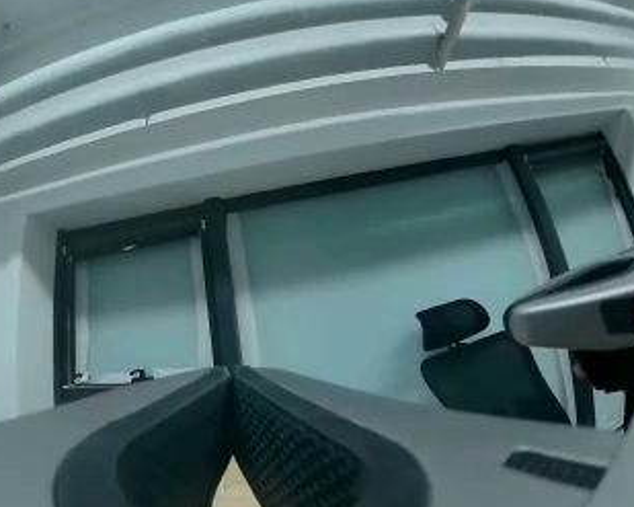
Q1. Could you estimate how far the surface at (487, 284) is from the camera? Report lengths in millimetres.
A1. 1520 millimetres

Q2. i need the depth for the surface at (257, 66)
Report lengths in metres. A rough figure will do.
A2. 0.96 metres

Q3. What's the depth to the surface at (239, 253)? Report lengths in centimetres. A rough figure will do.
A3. 145 centimetres

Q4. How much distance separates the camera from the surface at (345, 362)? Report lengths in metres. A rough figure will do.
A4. 1.38 metres

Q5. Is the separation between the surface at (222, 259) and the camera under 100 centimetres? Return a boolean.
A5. false

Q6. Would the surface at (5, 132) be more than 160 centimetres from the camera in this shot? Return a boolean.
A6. false

